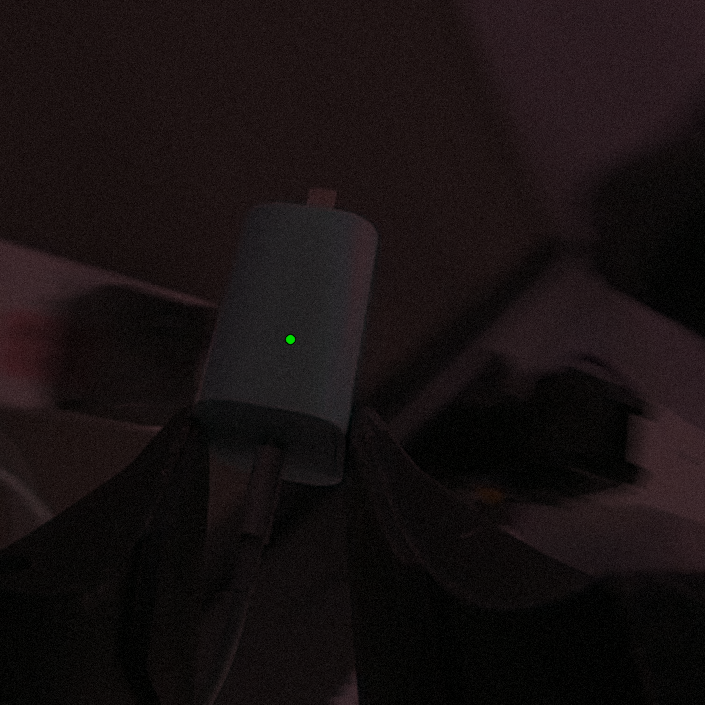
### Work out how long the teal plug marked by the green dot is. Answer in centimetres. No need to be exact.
4 centimeters

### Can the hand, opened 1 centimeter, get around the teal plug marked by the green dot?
No

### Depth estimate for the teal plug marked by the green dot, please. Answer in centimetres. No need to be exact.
13 centimeters

